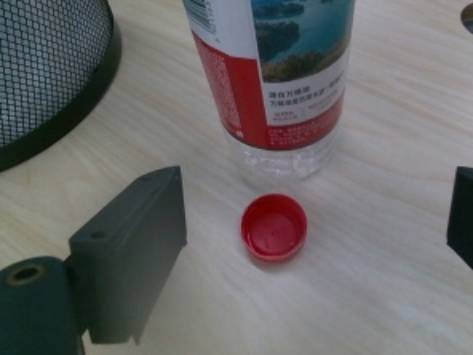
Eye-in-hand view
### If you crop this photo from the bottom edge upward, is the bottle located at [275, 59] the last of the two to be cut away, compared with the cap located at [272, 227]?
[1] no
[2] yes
[2]

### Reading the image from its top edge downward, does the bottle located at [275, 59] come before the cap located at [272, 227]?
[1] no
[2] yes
[2]

